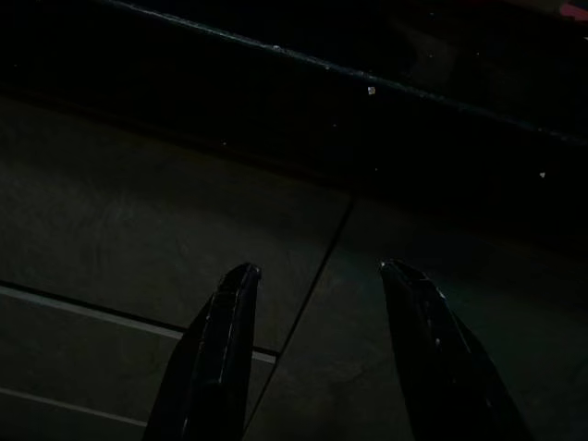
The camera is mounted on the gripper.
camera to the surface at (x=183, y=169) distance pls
From the lens, the surface at (x=183, y=169) is about 193 mm away.

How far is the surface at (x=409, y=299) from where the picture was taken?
The surface at (x=409, y=299) has a depth from the camera of 91 mm.

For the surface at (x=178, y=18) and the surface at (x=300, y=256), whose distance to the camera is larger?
Comparing the surface at (x=300, y=256) and the surface at (x=178, y=18), the more distant object is the surface at (x=300, y=256).

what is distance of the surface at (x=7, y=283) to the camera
The surface at (x=7, y=283) has a depth from the camera of 296 mm.

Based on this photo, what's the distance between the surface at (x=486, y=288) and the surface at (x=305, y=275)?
The vector from the surface at (x=486, y=288) to the surface at (x=305, y=275) has a length of 109 mm.

